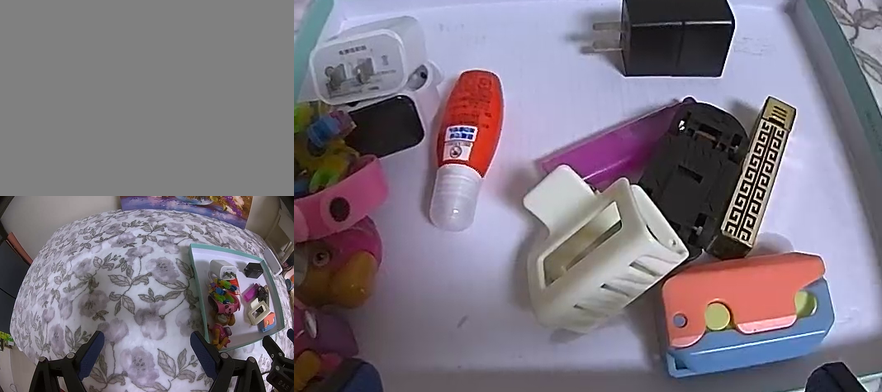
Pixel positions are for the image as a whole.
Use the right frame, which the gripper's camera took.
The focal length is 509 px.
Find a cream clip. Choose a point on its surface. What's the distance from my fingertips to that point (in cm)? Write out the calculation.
Where the fingertips would meet: pixel (593, 353), depth ≈ 12.9 cm
Cream clip: pixel (601, 264), depth ≈ 16.2 cm
Ahead = object depth - fingertip depth = 16.2 - 12.9 = 3.3 cm
Right of the fingertips ≈ 0.3 cm
Down from the fingertips ≈ -2.0 cm
Total distance = √(ahead² + right² + down²) = √(3.3² + 0.3² + (-2.0)²) = 3.9 cm
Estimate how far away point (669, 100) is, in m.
0.246
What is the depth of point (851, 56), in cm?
23.7
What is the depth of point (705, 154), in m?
0.204
